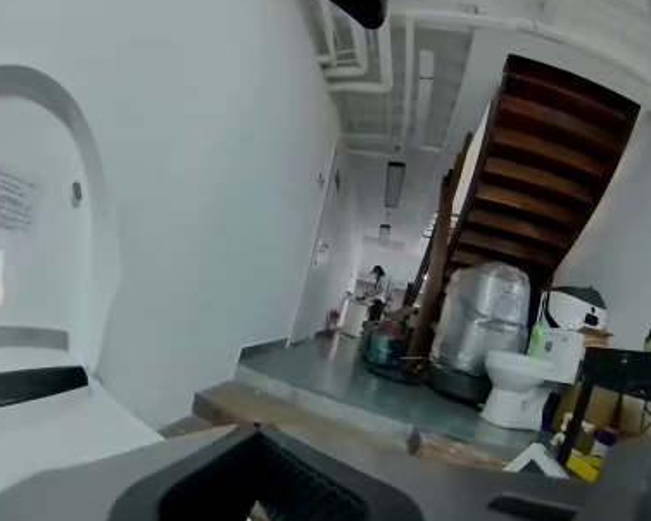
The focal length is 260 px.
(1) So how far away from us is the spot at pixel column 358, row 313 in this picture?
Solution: I'd say 13.4 ft.
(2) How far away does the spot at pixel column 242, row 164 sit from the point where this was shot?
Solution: Approximately 3.4 ft.
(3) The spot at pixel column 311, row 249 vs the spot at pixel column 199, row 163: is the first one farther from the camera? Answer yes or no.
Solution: Yes.
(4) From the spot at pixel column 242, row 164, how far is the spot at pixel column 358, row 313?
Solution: Roughly 11.1 ft.
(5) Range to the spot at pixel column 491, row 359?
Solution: The spot at pixel column 491, row 359 sits about 5.2 ft away.
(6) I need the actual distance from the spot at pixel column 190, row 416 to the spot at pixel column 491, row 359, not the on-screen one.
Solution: Roughly 5.9 ft in a straight line.
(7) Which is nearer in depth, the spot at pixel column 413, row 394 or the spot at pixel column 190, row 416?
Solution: The spot at pixel column 190, row 416 is closest.
